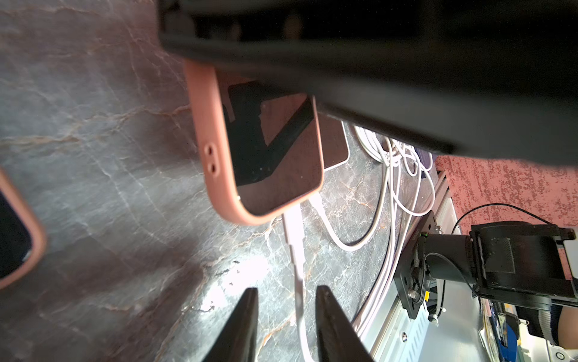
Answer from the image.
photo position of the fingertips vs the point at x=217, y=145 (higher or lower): lower
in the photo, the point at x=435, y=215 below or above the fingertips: above
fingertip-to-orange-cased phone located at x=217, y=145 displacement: 18 millimetres to the left, 71 millimetres up, 10 millimetres back
